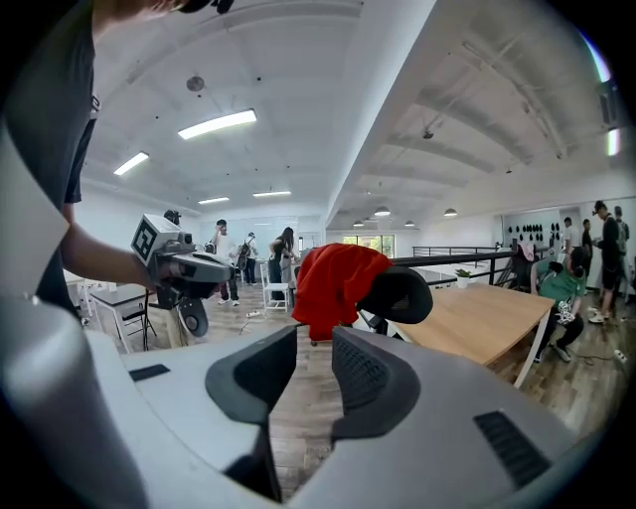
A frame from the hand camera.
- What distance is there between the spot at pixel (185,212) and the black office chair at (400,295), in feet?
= 23.6
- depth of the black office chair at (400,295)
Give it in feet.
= 1.0
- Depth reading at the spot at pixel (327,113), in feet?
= 7.6
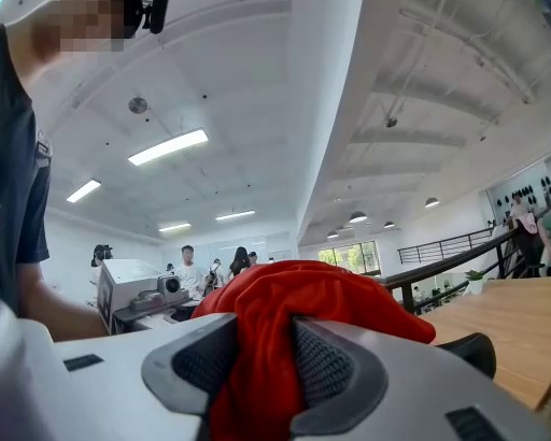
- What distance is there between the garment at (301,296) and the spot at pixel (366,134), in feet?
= 14.1
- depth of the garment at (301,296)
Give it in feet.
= 0.3
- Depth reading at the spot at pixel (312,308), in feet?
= 0.3
